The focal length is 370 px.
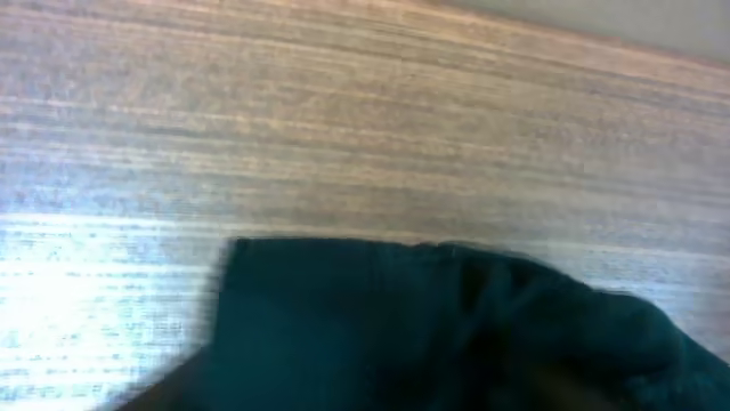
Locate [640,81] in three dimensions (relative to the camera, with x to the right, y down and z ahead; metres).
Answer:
(0.127, -0.058, 0.170)

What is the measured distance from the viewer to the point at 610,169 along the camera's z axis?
0.151m

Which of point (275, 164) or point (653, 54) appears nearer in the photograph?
point (275, 164)

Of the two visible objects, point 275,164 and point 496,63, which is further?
point 496,63

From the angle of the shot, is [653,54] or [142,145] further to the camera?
[653,54]

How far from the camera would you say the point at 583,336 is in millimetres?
120

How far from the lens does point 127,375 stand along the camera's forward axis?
0.097 metres

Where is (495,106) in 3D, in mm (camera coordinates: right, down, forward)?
(52, -40, 148)

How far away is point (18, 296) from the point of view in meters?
0.097

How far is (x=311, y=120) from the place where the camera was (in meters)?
0.130

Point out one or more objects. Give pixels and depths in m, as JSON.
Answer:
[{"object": "black fabric", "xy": [434, 332], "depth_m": 0.111}]

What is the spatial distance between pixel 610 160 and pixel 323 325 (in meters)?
0.134

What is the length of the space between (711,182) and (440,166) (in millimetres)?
126

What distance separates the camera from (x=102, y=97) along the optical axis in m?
0.118

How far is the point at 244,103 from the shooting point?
12.7 cm

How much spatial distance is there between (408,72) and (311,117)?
1.72 inches

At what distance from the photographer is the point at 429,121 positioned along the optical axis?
0.140 meters

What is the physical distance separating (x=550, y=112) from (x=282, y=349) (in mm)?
137
